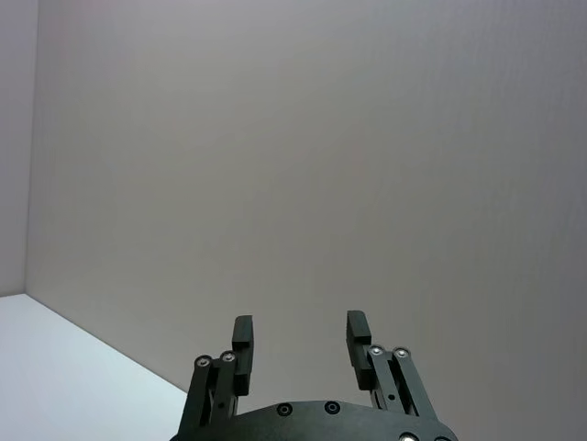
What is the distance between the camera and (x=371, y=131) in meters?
0.349

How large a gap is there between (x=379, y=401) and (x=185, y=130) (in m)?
0.416

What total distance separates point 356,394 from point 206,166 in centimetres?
31.2

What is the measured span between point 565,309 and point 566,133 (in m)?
0.132

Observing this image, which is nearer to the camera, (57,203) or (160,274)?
(160,274)

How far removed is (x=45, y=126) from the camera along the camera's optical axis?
2.036ft

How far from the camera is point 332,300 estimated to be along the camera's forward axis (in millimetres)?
380

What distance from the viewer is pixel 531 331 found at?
0.283 meters

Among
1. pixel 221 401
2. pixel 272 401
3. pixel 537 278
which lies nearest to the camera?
pixel 221 401

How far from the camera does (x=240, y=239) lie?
1.442ft

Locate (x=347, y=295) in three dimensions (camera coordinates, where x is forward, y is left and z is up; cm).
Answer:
(37.0, -5.7, -7.6)

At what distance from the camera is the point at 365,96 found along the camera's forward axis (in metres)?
0.348

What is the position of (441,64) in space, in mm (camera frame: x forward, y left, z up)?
(312, -130, 135)

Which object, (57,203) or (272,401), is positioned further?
(57,203)

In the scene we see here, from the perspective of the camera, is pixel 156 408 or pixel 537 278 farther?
pixel 156 408

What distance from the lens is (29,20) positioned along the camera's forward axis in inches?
22.77

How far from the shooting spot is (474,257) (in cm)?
30.6

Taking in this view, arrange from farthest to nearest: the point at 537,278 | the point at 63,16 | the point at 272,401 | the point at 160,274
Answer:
the point at 63,16 → the point at 160,274 → the point at 272,401 → the point at 537,278

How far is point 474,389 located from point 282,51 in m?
0.375

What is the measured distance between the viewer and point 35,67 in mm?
603

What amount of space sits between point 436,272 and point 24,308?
0.672 meters

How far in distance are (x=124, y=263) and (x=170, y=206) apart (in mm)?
130

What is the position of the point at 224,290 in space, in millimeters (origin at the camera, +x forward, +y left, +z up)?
(458, 85, -89)
